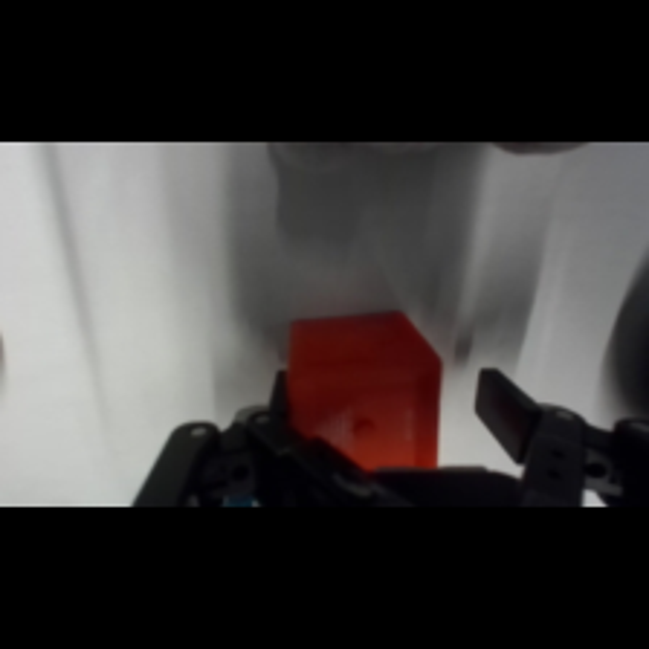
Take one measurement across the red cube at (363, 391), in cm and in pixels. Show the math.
True size ≈ 5.2 cm
Opposite edges: (288, 391), (438, 391)
Size in the image = 438 − 288 = 150 px
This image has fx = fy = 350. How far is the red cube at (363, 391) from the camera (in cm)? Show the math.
Distance = focal length × true size ÷ size in the image = 350 × 5.2 ÷ 150 = 12.1 cm
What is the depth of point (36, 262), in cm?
15.2
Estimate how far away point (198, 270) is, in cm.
15.5
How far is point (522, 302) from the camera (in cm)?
16.5
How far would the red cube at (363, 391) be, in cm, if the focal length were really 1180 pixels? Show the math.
Distance = focal length × true size ÷ size in the image = 1180 × 5.2 ÷ 150 = 40.9 cm
